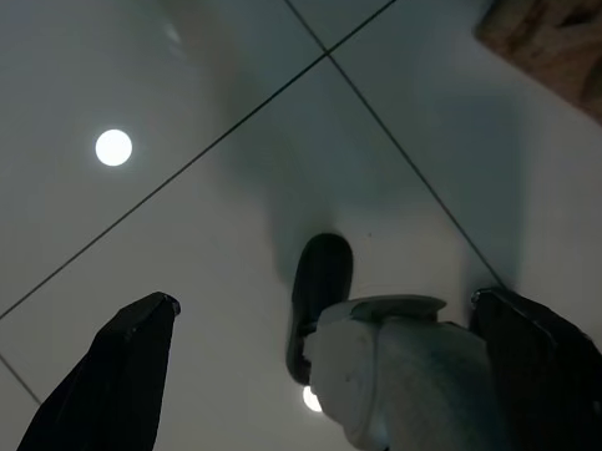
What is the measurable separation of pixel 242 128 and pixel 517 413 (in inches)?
22.17

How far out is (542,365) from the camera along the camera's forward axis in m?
0.086

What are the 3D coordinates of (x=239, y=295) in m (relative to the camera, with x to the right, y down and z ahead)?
(-0.078, 0.088, 0.638)

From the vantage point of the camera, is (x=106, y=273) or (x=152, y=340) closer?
(x=152, y=340)

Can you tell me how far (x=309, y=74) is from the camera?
2.045 feet

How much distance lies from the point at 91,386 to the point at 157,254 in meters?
0.575

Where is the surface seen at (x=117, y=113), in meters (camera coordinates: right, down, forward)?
(-0.225, -0.137, 0.617)

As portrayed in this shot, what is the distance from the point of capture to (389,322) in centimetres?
28.1

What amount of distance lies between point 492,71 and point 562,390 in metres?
0.617

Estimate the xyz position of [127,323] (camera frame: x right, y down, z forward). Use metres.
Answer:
(-0.032, 0.018, 0.091)

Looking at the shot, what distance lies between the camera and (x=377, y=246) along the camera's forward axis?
65.1 cm

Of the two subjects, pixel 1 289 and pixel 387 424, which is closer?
pixel 387 424

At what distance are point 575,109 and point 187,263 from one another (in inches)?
19.93

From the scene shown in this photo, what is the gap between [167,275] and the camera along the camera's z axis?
632 mm

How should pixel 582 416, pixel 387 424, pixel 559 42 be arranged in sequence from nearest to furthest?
pixel 582 416
pixel 387 424
pixel 559 42

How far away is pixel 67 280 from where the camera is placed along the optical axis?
630 millimetres

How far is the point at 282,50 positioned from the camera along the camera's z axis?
61.8cm

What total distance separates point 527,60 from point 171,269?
49.8 cm

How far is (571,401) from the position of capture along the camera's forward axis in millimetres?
78

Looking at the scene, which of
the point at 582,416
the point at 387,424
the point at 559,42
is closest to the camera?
the point at 582,416

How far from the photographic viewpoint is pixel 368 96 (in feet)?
2.064

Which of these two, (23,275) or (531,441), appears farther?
(23,275)

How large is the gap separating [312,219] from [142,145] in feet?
0.749
